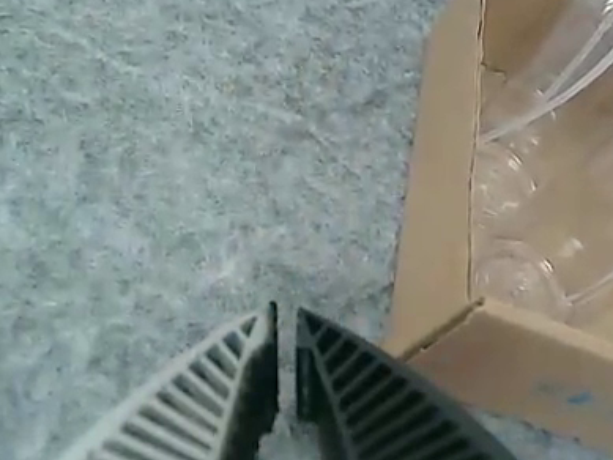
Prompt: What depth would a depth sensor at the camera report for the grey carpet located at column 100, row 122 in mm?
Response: 193 mm

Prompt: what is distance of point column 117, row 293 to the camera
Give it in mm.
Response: 175 mm

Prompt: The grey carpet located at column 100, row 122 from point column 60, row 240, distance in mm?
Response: 35 mm

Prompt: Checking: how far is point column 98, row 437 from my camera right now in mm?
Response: 96 mm

